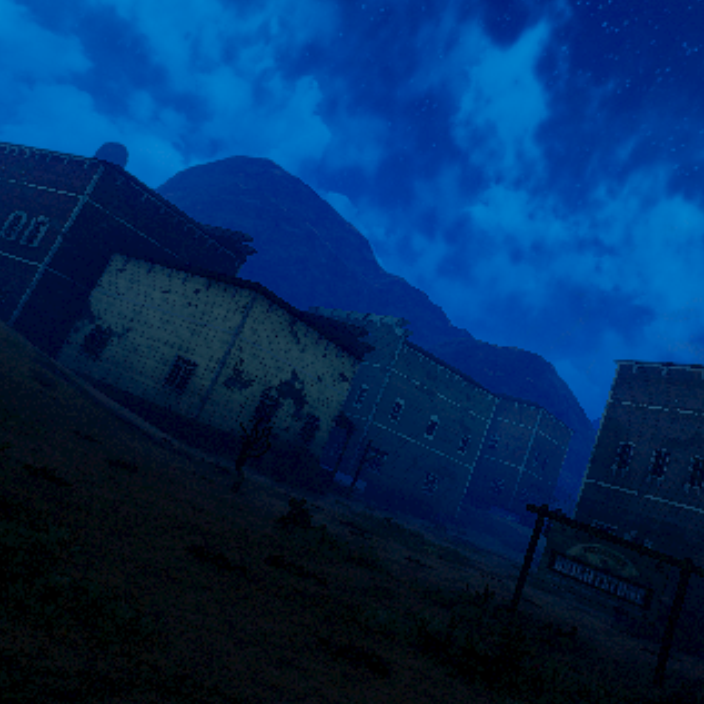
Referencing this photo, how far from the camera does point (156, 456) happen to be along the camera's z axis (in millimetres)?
19119

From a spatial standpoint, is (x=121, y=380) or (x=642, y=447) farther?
(x=121, y=380)

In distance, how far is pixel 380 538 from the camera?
71.1ft

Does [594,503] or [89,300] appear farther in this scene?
[89,300]

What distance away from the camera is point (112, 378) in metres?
35.3

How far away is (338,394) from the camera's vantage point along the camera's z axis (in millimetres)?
40150

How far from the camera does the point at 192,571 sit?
8.12 metres

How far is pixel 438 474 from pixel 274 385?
25.2 m

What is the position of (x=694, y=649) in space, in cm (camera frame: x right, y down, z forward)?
(1116, 966, 2326)

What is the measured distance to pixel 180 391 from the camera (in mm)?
32826

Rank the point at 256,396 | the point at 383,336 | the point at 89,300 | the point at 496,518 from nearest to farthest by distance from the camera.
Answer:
the point at 256,396, the point at 89,300, the point at 383,336, the point at 496,518

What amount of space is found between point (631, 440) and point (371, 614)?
26.9 m

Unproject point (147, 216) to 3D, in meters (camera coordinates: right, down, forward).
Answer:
(-11.35, -7.70, 41.12)

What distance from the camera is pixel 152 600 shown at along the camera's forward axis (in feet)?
21.1

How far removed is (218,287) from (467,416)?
29.8 metres

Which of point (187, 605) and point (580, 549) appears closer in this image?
point (187, 605)

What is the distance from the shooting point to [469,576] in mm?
20656

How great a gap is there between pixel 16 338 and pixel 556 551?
679 inches

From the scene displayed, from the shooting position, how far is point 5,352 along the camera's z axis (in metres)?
20.8

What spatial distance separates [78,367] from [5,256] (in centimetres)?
781

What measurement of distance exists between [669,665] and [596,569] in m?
4.70

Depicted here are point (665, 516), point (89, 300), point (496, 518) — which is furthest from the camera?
point (496, 518)

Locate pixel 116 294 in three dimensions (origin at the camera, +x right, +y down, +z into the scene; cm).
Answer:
(-1160, -301, 3728)
